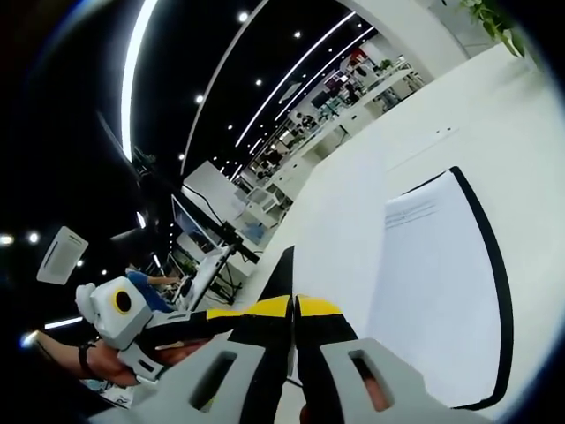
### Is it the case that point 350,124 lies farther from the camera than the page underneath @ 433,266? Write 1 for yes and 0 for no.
1

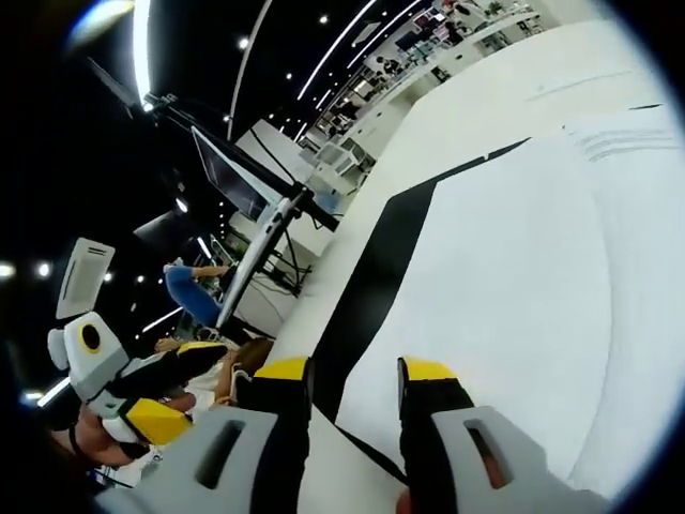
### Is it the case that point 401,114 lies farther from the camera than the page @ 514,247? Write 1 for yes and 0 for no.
1

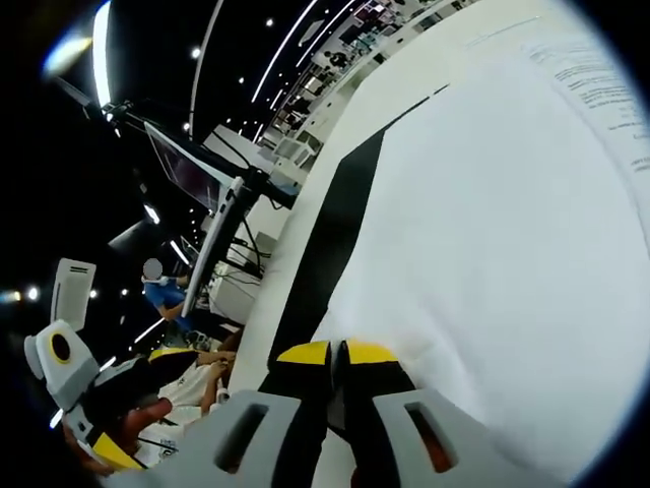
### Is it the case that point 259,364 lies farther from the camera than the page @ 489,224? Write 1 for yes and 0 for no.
1

